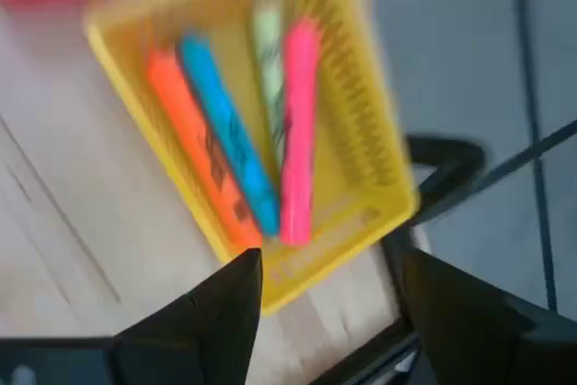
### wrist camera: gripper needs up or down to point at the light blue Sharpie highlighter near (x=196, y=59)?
Up.

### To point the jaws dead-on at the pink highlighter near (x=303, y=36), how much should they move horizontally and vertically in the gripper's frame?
0.3 inches left; 2.8 inches up.

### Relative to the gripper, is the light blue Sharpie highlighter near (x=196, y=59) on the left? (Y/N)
Y.

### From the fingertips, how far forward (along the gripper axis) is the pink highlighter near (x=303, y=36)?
~4.4 inches.

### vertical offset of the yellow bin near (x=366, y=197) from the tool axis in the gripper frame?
1.0 inches down.

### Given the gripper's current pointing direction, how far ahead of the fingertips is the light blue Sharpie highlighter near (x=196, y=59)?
~3.7 inches.

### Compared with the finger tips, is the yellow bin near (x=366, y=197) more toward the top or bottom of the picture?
Top.

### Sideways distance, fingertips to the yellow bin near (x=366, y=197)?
1.3 inches right.

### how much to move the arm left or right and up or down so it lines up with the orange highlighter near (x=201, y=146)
2.5 inches left; 0.6 inches up.

